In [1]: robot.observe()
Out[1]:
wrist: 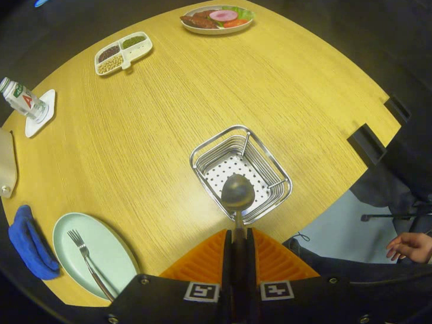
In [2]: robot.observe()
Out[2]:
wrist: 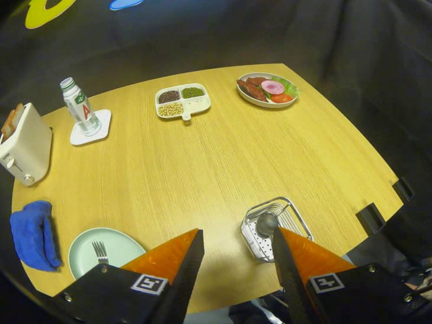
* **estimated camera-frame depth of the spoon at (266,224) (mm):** 291
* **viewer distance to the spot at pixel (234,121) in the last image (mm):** 503
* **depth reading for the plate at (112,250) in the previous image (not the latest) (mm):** 239
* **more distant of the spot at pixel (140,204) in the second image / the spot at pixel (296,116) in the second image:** spot at pixel (296,116) in the second image
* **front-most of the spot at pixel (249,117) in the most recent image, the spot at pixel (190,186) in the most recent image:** spot at pixel (190,186) in the most recent image
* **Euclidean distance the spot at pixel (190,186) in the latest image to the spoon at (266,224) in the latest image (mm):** 172
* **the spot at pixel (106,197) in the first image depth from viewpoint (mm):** 277
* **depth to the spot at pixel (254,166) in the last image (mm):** 410
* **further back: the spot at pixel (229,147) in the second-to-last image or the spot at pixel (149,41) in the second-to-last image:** spot at pixel (149,41) in the second-to-last image
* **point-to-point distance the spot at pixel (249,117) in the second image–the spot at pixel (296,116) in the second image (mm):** 147
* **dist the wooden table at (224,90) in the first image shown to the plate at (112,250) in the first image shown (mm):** 373
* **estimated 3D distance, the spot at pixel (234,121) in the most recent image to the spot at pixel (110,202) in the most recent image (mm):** 385
